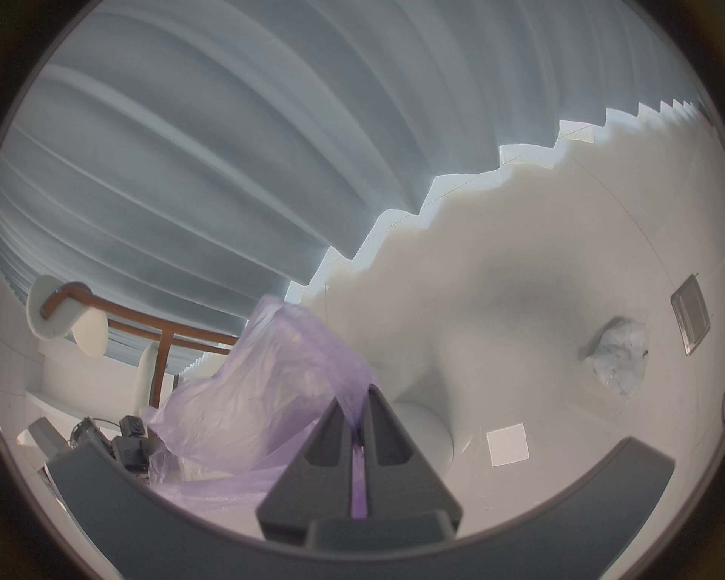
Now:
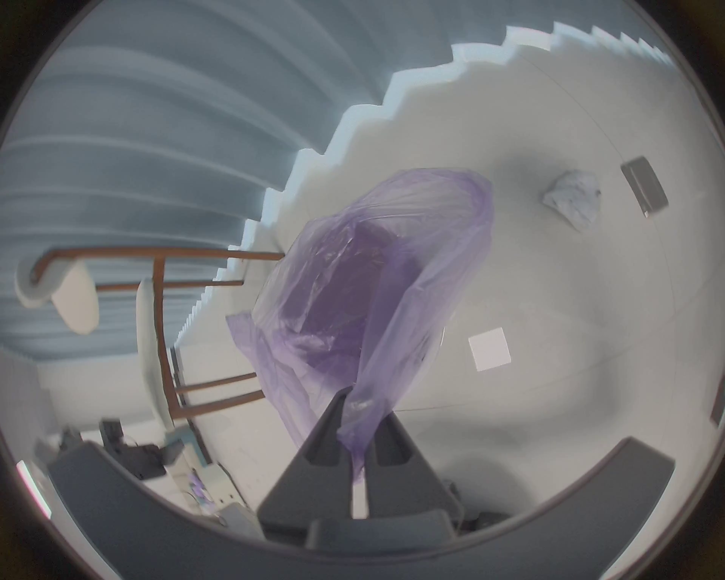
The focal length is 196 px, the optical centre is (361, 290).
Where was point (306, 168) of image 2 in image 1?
[332, 268]
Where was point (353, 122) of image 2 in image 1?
[386, 228]
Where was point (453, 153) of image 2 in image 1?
[491, 287]
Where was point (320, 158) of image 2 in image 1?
[348, 262]
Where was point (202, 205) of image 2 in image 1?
[224, 283]
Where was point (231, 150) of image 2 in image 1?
[256, 241]
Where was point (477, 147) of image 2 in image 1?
[521, 282]
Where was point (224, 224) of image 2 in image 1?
[243, 302]
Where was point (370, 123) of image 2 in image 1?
[403, 232]
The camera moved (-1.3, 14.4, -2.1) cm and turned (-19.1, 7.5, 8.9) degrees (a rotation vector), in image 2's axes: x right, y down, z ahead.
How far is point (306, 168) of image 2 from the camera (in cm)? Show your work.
In image 1: (332, 268)
Lens distortion: too large to triangulate
Depth by eye: about 56.9 cm
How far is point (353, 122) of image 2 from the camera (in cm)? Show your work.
In image 1: (386, 228)
Lens distortion: too large to triangulate
Depth by eye: about 45.5 cm
